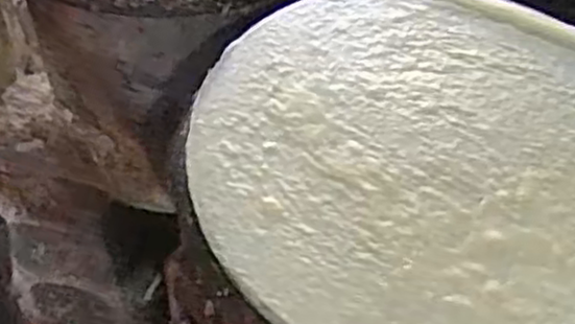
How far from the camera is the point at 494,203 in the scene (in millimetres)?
564

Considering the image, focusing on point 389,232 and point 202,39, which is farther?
point 202,39

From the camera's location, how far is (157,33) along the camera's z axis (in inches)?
29.69

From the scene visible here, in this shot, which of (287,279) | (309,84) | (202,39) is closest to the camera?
(287,279)

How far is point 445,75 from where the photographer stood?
0.638 meters

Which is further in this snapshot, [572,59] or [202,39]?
[202,39]

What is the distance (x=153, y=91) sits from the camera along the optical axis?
84.3cm

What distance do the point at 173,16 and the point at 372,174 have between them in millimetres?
263

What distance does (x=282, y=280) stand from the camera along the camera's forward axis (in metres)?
0.525

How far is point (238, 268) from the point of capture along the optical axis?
0.531m

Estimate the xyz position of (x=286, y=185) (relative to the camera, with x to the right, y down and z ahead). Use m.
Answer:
(-0.001, 0.017, 0.570)

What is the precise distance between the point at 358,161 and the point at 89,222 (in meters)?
0.643

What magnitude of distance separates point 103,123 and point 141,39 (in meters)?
0.182

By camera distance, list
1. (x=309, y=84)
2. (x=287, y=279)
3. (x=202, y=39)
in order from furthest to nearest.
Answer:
(x=202, y=39) → (x=309, y=84) → (x=287, y=279)

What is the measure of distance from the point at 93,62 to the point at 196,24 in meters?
0.173

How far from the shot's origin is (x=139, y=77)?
0.834 meters

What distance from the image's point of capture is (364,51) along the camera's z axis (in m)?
0.658

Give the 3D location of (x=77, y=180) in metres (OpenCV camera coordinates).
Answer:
(-0.289, 0.024, 1.086)

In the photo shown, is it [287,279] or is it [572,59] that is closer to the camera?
[287,279]

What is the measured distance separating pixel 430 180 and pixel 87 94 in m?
0.476

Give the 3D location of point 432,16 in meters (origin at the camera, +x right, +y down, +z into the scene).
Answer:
(0.129, -0.130, 0.689)

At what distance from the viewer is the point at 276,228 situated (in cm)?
54.8

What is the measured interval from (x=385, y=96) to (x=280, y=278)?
181 mm
